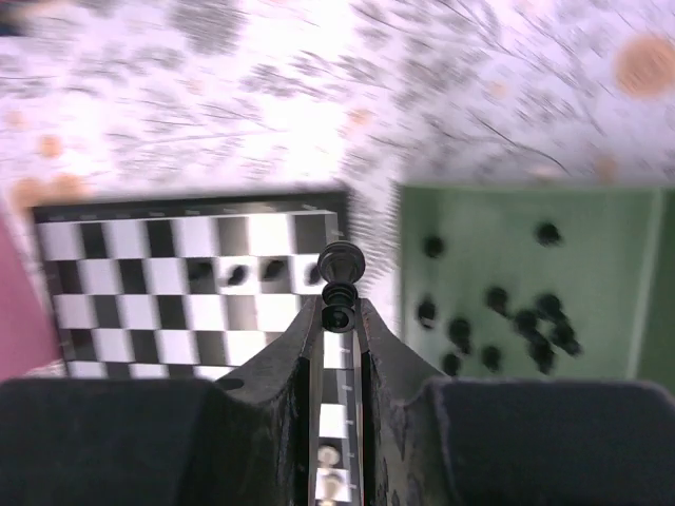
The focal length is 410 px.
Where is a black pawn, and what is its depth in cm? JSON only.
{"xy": [427, 308], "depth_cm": 32.3}
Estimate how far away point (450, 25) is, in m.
0.281
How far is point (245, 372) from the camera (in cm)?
8.3
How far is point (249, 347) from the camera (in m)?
0.342
